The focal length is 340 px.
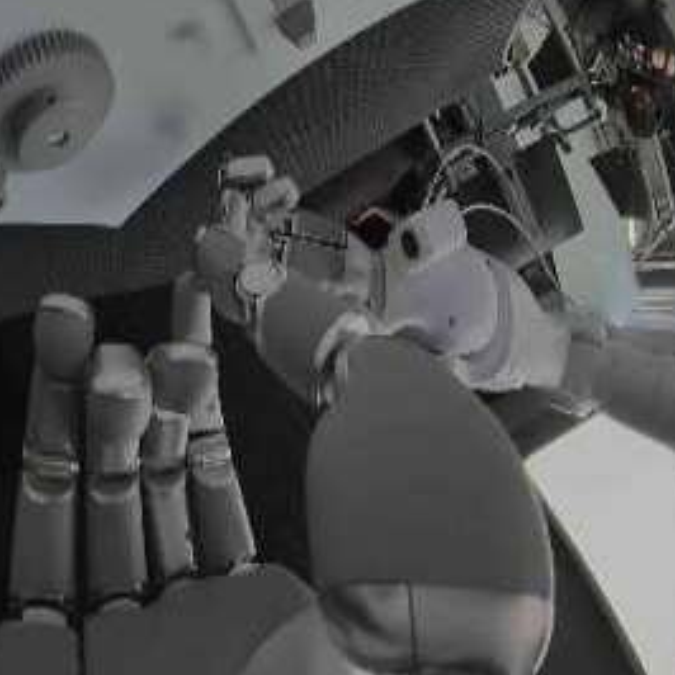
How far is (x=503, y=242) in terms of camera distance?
116.5cm

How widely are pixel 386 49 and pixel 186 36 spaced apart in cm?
20.9

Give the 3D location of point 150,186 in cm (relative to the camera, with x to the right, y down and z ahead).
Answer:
(-13.7, -9.6, 22.6)

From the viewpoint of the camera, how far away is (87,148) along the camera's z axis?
13.8 centimetres

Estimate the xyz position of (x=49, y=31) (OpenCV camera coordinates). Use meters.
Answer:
(-0.094, -0.092, 0.075)

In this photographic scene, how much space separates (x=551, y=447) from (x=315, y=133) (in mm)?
1872

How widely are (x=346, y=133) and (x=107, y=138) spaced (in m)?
0.34

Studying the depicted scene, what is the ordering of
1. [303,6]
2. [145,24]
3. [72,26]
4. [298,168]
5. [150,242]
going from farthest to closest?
[298,168] > [150,242] > [303,6] > [145,24] > [72,26]

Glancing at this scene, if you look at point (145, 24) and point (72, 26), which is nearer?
point (72, 26)

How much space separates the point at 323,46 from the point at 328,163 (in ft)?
0.99

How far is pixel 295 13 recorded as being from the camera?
0.467 ft

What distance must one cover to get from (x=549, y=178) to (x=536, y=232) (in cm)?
14.9

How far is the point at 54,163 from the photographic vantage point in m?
0.11

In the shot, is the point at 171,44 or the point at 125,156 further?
the point at 125,156

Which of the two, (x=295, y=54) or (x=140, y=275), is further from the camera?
(x=140, y=275)

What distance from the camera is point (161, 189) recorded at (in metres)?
0.24

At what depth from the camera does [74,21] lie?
8.0cm

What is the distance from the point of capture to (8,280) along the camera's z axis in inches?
6.77

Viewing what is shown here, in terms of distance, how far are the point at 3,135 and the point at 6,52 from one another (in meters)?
0.03

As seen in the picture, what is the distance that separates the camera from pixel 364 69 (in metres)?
0.29

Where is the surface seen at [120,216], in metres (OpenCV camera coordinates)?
(-0.165, -0.080, 0.226)

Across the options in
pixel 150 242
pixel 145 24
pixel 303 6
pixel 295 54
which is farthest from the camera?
pixel 150 242

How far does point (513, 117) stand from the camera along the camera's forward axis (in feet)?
3.29
